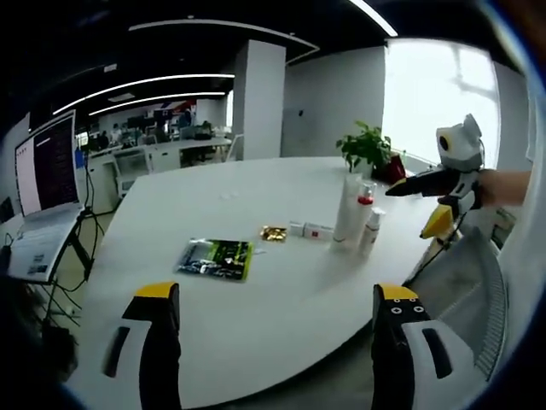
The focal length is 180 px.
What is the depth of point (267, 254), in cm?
39.4
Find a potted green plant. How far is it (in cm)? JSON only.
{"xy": [369, 150], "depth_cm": 93.1}
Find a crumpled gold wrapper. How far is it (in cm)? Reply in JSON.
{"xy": [273, 233], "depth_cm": 46.9}
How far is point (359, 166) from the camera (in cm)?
103.4
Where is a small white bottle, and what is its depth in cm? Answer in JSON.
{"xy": [371, 231], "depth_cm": 35.1}
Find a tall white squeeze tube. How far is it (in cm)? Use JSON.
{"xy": [348, 211], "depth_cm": 36.1}
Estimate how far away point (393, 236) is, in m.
0.469
